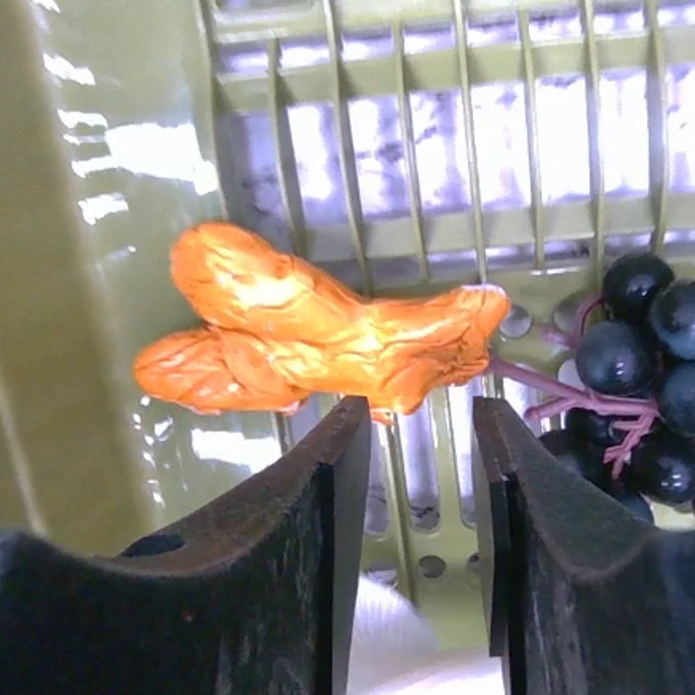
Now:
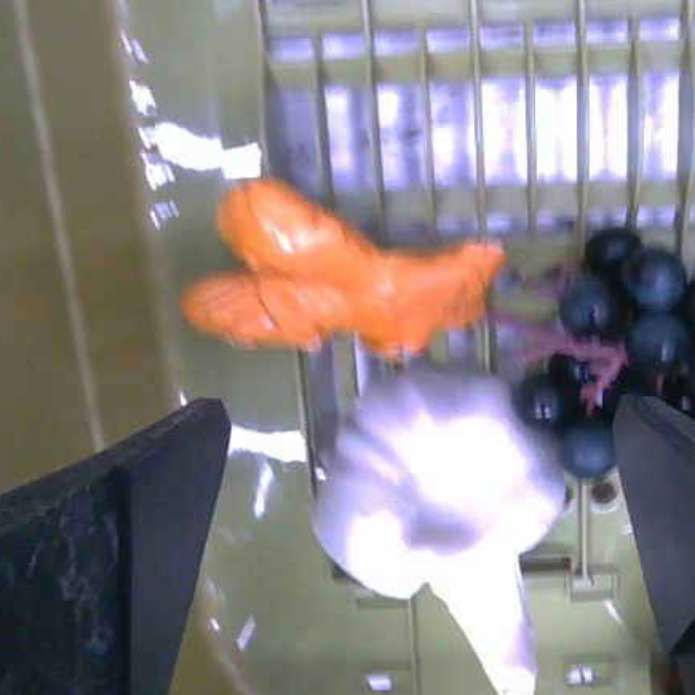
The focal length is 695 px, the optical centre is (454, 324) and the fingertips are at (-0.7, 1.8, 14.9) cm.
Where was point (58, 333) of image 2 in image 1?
out of view
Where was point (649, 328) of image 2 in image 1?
[685, 380]
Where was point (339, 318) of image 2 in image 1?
[316, 376]
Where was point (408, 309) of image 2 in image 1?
[396, 365]
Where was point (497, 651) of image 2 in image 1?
out of view
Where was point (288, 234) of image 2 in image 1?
[247, 285]
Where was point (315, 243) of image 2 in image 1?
[280, 294]
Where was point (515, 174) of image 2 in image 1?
[516, 193]
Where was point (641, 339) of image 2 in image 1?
[676, 395]
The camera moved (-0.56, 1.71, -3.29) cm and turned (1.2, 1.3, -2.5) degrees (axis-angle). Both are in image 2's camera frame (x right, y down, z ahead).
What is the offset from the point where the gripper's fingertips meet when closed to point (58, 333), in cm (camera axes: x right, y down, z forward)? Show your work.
In image 1: out of view, so can't triangulate
Depth by eye: about 18.1 cm
Right of the camera = (x - centre x) * depth / focal length = (58 - 454) * 18.1 / 695 = -10.3 cm
Down from the camera = (y - centre y) * depth / focal length = (333 - 324) * 18.1 / 695 = 0.2 cm
From the fingertips = (right, down, depth) - fingertips = (-10.3, 0.2, 18.1) - (-0.7, 1.8, 14.9) = (-9.6, -1.6, 3.2) cm
Between the fingers? no
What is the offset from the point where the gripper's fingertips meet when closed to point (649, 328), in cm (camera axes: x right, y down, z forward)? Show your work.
In image 1: (685, 380)
Lens distortion: small
With the camera's turn undone = (685, 380) rotated by (-1.2, -1.3, 2.5) degrees = (665, 404)
Shift in y = 404 - 328 = 76 px
Pixels from centre = 404 - 324 = 80 px
Depth = (focal length * move down - pixels from centre * move ahead) / shift = (695 * 1.71 - 80 * (-3.29)) / 76 = (1188.45 - (-263.2)) / 76 = 1451.65 / 76 = 19.1 cm
Right of the camera = (x - centre x) * depth / focal length = (649 - 454) * 19.1 / 695 = 5.4 cm
Down from the camera = (y - centre y) * depth / focal length = (328 - 324) * 19.1 / 695 = 0.1 cm
From the fingertips = (right, down, depth) - fingertips = (5.4, 0.1, 19.1) - (-0.7, 1.8, 14.9) = (6.1, -1.7, 4.2) cm
Between the fingers? no
